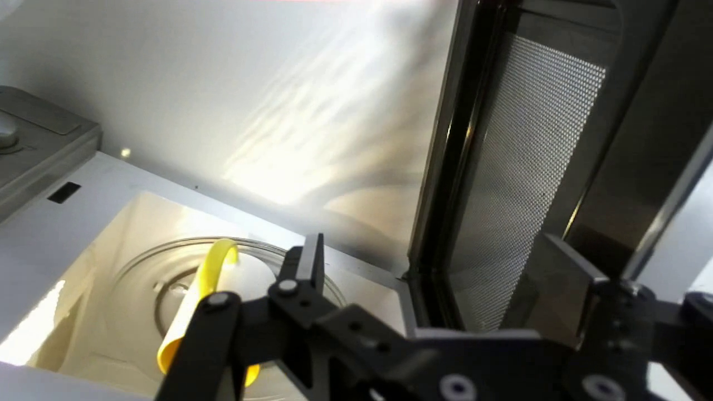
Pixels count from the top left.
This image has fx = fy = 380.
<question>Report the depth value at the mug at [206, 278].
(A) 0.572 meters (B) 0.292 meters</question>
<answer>(B) 0.292 meters</answer>
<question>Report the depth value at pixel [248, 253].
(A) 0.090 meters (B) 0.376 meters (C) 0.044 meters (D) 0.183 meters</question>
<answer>(B) 0.376 meters</answer>
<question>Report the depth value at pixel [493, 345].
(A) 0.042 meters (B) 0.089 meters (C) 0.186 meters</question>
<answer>(B) 0.089 meters</answer>
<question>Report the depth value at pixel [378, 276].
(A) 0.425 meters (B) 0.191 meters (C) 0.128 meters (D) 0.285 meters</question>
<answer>(A) 0.425 meters</answer>
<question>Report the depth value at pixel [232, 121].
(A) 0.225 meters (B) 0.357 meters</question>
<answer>(B) 0.357 meters</answer>
